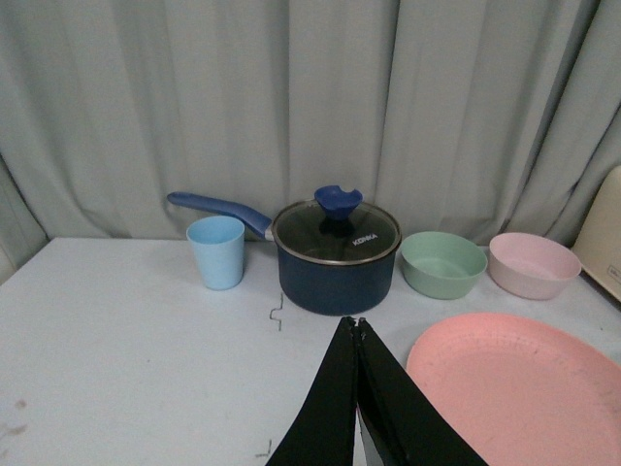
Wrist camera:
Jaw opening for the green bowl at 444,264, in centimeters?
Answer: About 11.4 cm.
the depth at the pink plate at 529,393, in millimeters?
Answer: About 393 mm.
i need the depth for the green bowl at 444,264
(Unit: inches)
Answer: About 23.3 in.
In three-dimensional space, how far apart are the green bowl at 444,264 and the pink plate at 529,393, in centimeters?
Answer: About 23.2 cm.
